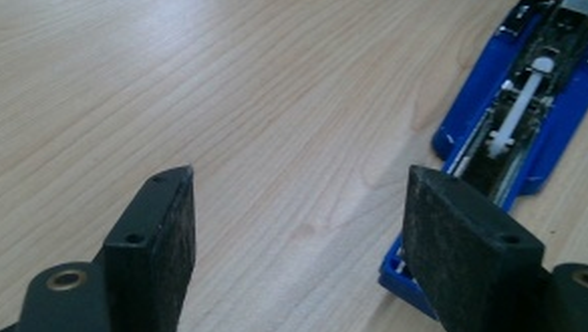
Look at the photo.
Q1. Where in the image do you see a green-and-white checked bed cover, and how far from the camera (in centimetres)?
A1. Not visible

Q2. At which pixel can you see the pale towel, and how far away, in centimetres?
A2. Not visible

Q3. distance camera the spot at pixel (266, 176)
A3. 19.7 cm

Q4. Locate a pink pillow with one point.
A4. No pink pillow in view

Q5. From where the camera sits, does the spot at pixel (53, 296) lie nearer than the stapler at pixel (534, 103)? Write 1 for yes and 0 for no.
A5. 1

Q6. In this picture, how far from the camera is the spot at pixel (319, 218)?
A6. 18.5 cm

